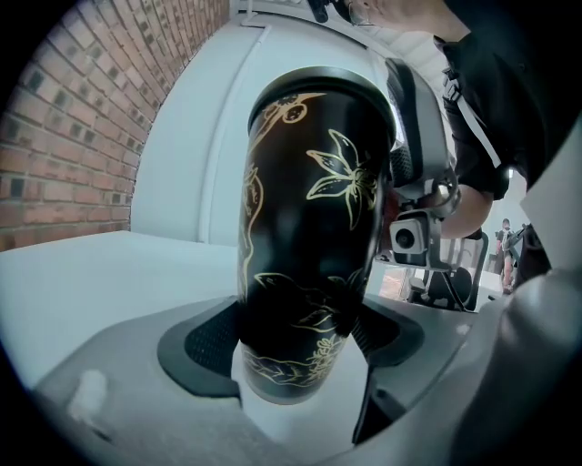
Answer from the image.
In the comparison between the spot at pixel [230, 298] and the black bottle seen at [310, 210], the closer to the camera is the black bottle seen at [310, 210].
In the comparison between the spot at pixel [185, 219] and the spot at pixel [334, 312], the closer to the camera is the spot at pixel [334, 312].
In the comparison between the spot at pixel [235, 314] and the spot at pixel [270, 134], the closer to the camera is the spot at pixel [270, 134].
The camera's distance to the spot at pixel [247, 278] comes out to 7.5 centimetres.
